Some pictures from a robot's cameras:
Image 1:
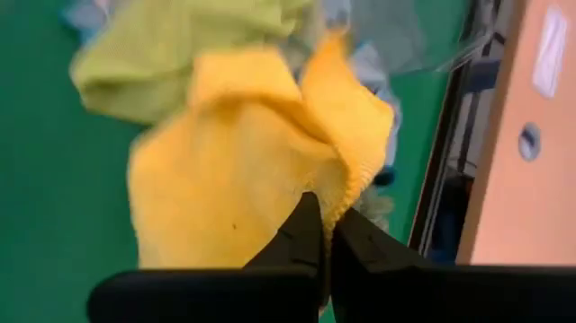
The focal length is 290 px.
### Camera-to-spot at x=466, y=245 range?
roughly 0.535 metres

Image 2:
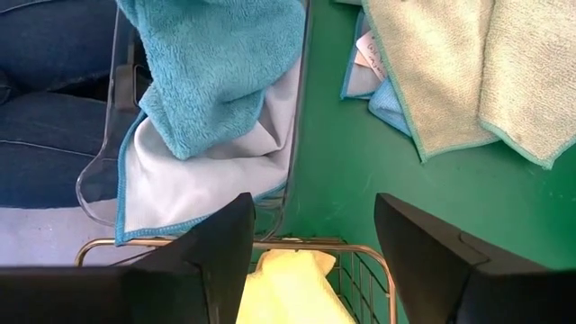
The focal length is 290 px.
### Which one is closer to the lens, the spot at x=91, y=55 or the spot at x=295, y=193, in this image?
the spot at x=295, y=193

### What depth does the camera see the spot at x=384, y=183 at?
roughly 0.291 metres

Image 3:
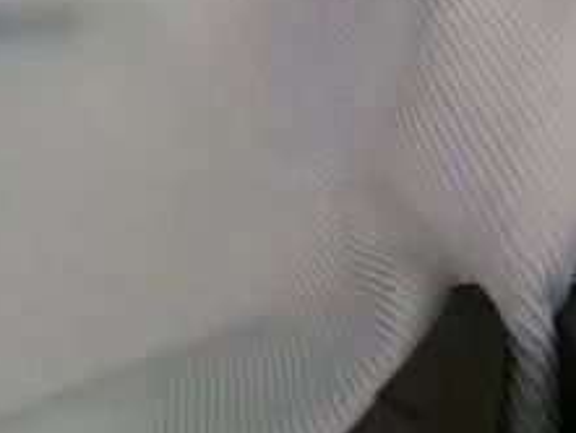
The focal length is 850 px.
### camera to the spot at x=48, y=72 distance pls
roughly 0.176 metres

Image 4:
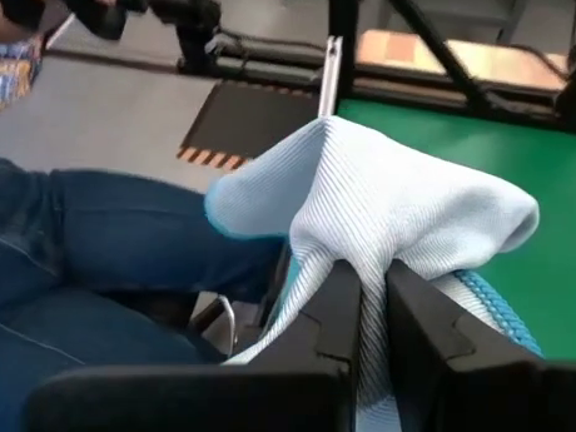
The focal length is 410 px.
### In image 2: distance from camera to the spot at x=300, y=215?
roughly 0.307 metres

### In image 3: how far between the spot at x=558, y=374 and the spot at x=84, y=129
roughly 0.112 metres

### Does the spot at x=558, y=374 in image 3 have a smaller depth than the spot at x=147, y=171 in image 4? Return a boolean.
true

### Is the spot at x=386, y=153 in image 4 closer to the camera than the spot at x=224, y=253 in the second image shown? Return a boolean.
false

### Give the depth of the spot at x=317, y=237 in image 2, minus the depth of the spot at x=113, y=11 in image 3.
0.131 metres

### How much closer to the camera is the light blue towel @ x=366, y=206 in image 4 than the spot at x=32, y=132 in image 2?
0.345 metres

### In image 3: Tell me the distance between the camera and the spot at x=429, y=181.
roughly 0.113 metres

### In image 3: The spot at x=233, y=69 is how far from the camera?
roughly 0.159 metres

